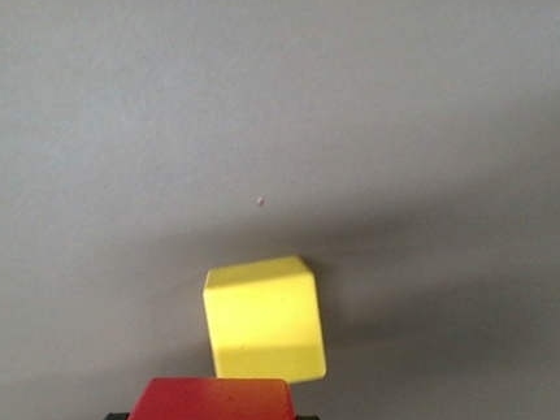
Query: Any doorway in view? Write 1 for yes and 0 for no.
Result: 0
